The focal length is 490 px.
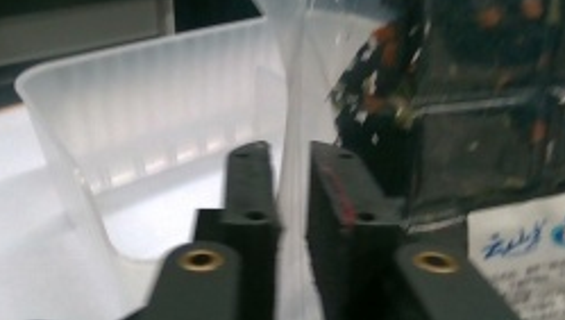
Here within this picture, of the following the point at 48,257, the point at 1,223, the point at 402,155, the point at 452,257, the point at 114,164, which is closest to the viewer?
the point at 452,257

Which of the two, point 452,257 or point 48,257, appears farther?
point 48,257

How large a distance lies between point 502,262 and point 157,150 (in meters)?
0.264

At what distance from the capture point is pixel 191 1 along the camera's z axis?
5.801 ft

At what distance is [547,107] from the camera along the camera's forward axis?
0.452ft

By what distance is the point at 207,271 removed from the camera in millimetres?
70

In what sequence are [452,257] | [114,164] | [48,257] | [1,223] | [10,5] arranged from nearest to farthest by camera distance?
1. [452,257]
2. [48,257]
3. [1,223]
4. [114,164]
5. [10,5]

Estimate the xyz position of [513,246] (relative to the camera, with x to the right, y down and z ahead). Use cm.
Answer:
(5.7, 2.1, 12.7)

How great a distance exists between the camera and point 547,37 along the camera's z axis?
0.136 m

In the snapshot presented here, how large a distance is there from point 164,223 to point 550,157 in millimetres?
231

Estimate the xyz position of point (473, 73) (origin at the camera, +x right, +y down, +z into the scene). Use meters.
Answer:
(0.050, -0.023, 0.135)

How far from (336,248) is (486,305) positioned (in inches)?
0.96

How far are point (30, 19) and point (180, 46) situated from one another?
145.7cm

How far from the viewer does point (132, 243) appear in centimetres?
28.8

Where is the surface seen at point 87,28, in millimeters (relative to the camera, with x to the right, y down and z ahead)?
(-679, -458, 1656)

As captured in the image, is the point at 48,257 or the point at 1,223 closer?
the point at 48,257

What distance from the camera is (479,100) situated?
13.6cm

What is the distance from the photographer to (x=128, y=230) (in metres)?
0.297

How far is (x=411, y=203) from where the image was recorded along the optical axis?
0.398 feet

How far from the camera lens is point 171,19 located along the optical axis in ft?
5.746

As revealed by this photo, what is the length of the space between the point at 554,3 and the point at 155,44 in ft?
0.800

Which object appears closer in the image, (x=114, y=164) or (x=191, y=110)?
(x=114, y=164)

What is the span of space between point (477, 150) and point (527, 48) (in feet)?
0.109
